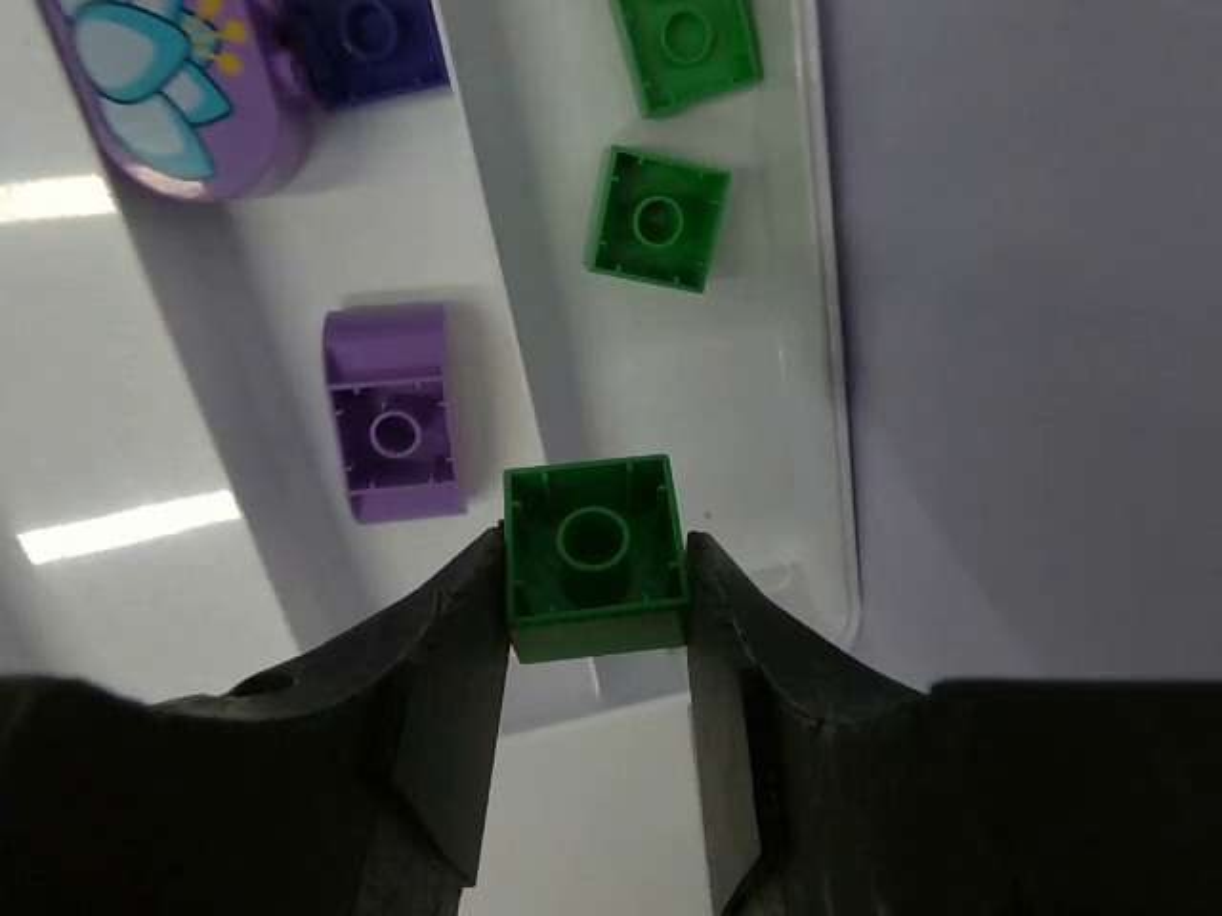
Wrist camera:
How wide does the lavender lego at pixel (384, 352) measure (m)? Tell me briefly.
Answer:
About 0.031 m across.
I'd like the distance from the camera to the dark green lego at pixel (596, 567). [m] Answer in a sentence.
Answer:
It's about 0.132 m away.
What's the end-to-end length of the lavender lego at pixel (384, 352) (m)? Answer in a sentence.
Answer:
I'd put the lavender lego at pixel (384, 352) at 0.059 m.
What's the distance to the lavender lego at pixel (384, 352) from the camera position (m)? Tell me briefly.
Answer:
Depth: 0.200 m.
